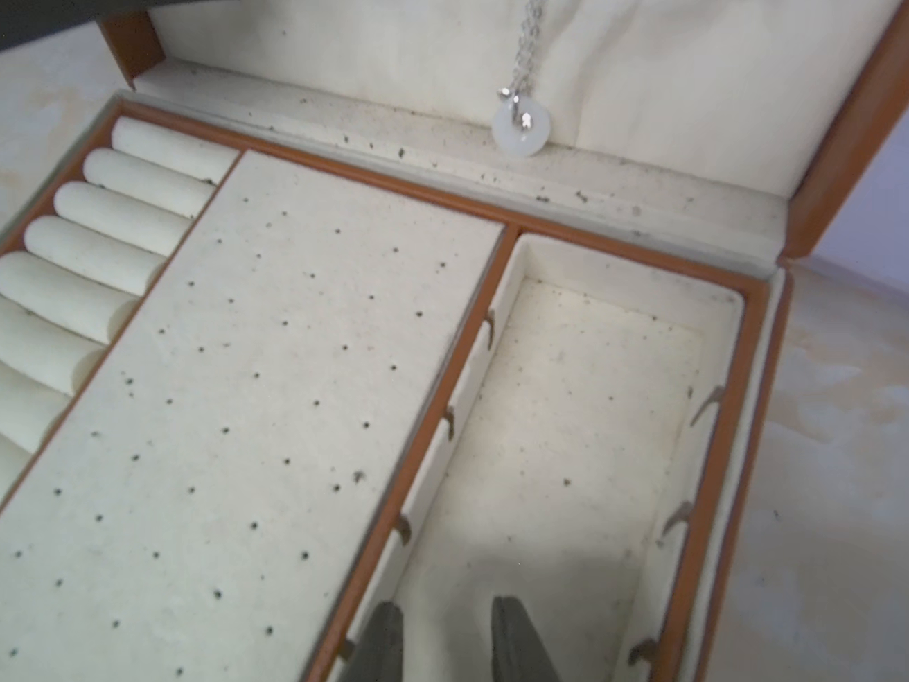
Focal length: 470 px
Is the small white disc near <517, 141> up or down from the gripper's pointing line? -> up
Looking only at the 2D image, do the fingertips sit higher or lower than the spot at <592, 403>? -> lower
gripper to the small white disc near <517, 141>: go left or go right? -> right
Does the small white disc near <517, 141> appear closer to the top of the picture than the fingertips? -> yes
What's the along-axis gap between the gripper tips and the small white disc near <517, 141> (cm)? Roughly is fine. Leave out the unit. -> 8
